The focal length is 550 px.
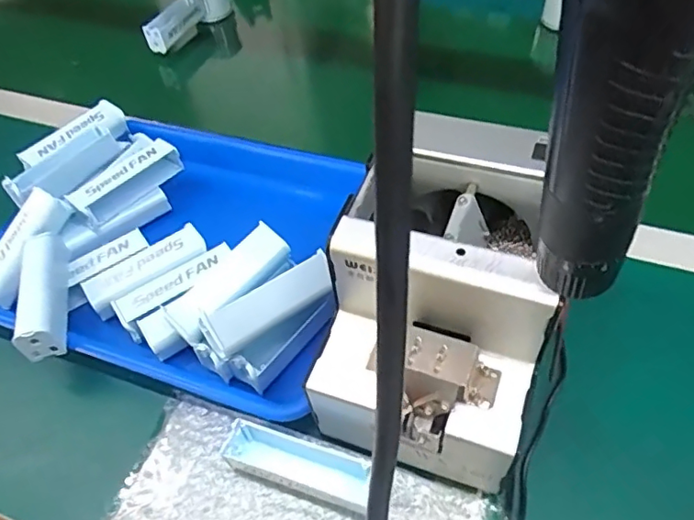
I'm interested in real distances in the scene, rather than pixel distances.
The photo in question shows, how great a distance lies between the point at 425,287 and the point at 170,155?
31.5cm

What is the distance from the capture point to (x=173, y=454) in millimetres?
381

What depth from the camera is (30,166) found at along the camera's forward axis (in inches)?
20.86

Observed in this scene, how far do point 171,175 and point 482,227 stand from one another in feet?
1.046

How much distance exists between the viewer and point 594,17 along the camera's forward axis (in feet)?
0.448

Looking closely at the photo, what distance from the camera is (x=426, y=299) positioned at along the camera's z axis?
1.033 feet

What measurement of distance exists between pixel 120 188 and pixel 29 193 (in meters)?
0.076

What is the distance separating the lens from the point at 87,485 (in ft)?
1.226

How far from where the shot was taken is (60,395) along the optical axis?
41.1 centimetres

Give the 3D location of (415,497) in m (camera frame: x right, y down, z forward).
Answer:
(0.044, 0.152, 0.351)

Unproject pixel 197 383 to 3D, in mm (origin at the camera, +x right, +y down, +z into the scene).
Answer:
(-110, 92, 410)

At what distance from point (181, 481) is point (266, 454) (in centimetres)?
5.9

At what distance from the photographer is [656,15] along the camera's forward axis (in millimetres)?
129

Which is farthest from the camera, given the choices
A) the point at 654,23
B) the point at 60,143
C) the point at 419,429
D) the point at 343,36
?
the point at 343,36

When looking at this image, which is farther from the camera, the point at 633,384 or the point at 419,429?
the point at 633,384

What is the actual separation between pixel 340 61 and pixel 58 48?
50.9cm

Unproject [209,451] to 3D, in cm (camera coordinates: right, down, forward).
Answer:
(-9.4, 13.2, 38.0)

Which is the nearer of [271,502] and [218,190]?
[271,502]

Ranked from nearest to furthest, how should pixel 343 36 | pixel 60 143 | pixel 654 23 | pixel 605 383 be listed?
pixel 654 23 → pixel 605 383 → pixel 60 143 → pixel 343 36

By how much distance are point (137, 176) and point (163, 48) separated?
0.300 metres

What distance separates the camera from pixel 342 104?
1.110 metres

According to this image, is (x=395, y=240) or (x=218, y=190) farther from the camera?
(x=218, y=190)

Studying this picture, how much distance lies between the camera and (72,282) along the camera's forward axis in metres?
0.458
